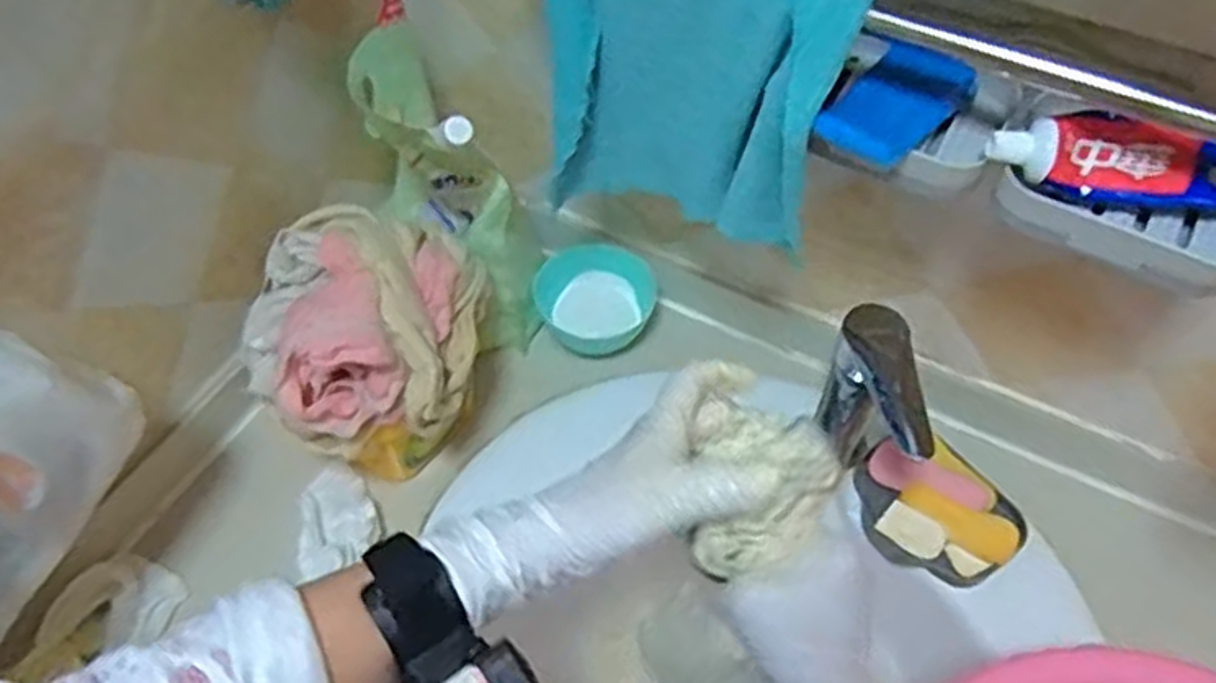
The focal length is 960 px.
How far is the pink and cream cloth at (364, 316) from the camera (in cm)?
64.9
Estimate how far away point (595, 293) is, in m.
0.80
